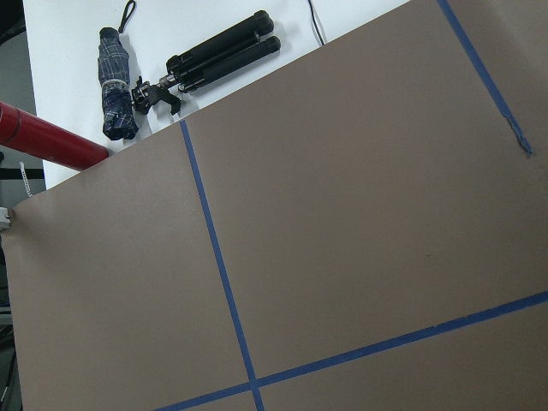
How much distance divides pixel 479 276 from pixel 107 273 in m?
0.517

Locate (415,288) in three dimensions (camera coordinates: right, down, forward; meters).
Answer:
(0.164, 0.093, 0.461)

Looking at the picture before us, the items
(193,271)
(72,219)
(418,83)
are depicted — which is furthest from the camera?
(72,219)

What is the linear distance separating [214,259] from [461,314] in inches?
12.49

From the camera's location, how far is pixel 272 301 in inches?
20.39

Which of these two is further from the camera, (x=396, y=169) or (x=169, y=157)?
(x=169, y=157)

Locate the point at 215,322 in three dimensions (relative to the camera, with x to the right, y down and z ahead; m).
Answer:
(-0.080, 0.155, 0.540)

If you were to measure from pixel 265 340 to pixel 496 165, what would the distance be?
1.145ft

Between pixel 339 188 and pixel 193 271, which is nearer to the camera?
pixel 339 188

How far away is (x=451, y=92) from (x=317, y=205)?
215 mm

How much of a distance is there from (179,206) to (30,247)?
0.973 feet

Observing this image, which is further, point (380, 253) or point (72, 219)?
point (72, 219)

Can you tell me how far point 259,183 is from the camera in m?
0.556

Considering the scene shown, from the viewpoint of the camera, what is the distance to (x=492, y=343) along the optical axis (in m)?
0.425

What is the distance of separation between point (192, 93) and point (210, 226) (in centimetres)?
30.0

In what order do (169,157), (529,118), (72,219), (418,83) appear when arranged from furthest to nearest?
(72,219) → (169,157) → (418,83) → (529,118)

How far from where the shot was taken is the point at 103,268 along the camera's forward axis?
621 mm

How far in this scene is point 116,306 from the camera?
1.966 feet

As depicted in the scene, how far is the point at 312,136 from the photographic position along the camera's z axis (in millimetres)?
541

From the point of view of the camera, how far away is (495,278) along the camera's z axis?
17.12 inches

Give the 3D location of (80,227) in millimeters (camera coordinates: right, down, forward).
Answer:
(-318, 32, 651)

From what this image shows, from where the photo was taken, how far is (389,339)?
18.17 inches

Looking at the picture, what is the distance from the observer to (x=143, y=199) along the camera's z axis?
0.619 metres
